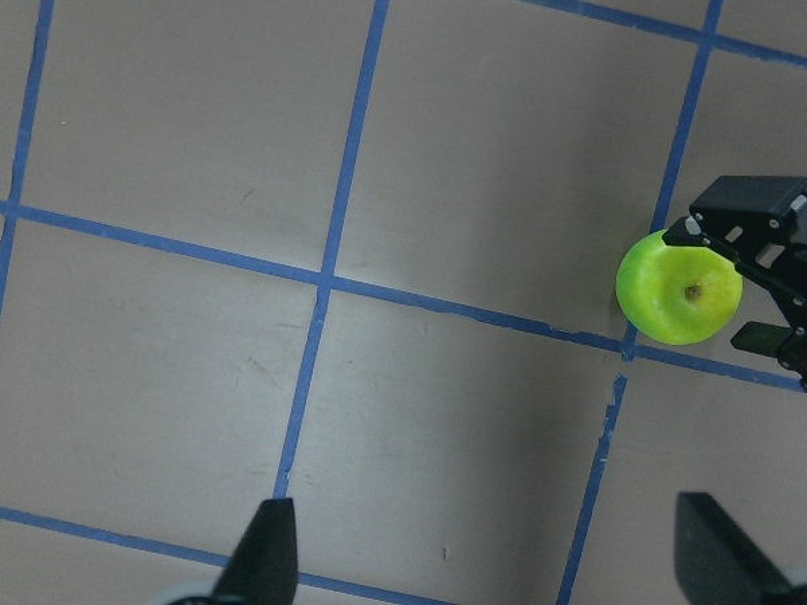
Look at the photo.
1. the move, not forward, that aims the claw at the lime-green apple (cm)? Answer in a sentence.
I'd say 14.8 centimeters right and 2.4 centimeters up.
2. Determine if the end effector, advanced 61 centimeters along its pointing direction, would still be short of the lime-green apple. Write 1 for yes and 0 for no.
0
